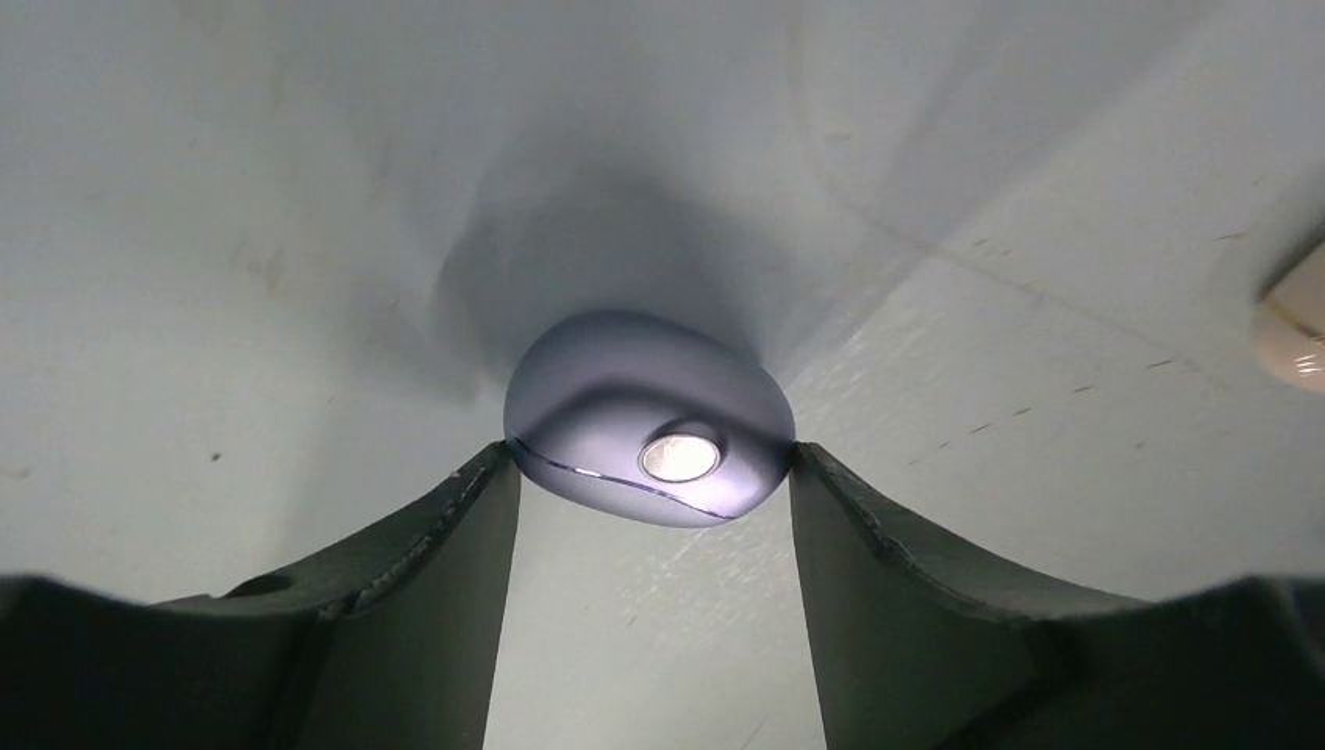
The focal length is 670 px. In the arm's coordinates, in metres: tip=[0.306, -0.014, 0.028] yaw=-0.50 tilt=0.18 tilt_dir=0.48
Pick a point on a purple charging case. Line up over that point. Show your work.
Purple charging case: pixel (649, 424)
Spot straight below the gripper: (659, 461)
Offset right in the picture ≈ -0.002 m
Offset up in the picture ≈ 0.016 m
Picture right, in the arm's axes = (cos(yaw), sin(yaw)) = (cos(-0.50), sin(-0.50)) = (0.878, -0.479)
Picture up, in the arm's axes = (-sin(yaw), cos(yaw)) = (0.479, 0.878)
Move = offset right × picture right + offset up × picture up = -0.002 × (0.878, -0.479) + 0.016 × (0.479, 0.878) = (0.006, 0.015) m
New position = tip + move = (0.306, -0.014) + (0.006, 0.015) = (0.312, 0.001) m
Distance to move = √(0.006² + 0.015²) = 0.016 m
Already lined up (within 0.02 m)? 0.016 < 0.02, so yes
